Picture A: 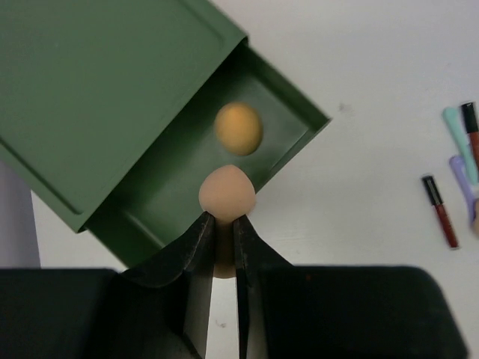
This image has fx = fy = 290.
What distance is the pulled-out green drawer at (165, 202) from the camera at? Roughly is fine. 0.27 m
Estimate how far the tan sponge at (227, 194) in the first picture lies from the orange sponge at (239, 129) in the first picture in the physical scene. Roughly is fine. 0.10 m
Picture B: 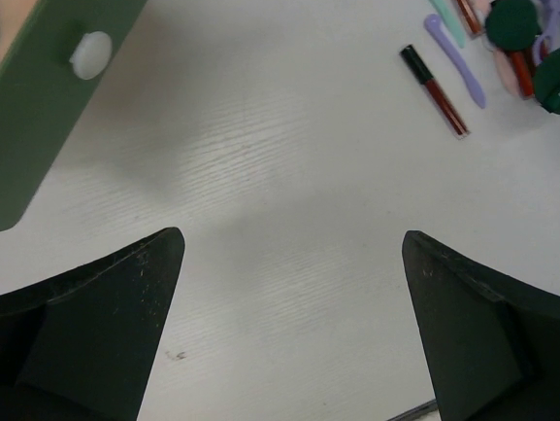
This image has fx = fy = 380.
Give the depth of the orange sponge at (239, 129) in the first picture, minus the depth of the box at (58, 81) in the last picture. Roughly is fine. 0.07 m
